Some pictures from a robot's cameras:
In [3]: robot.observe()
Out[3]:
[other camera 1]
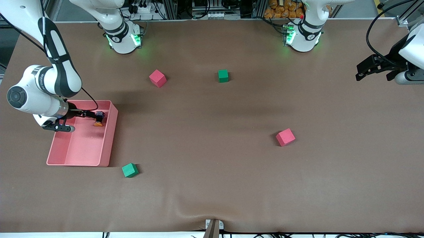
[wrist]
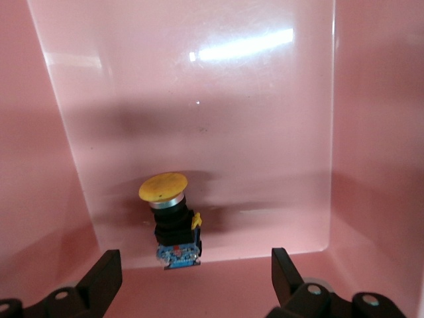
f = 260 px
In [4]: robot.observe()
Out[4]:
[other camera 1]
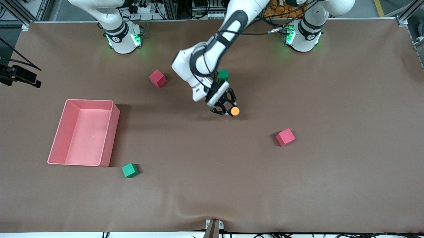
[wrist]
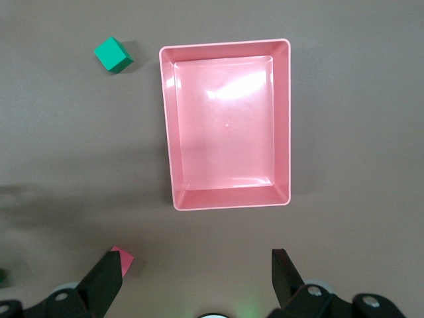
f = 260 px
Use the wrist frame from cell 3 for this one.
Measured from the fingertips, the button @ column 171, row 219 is 6 cm away.
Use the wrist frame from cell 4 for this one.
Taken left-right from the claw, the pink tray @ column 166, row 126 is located 8 cm left.
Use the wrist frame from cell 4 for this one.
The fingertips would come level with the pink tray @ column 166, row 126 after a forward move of 36 cm.
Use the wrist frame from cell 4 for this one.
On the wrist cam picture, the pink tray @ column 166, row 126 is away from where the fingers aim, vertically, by 8 cm up.
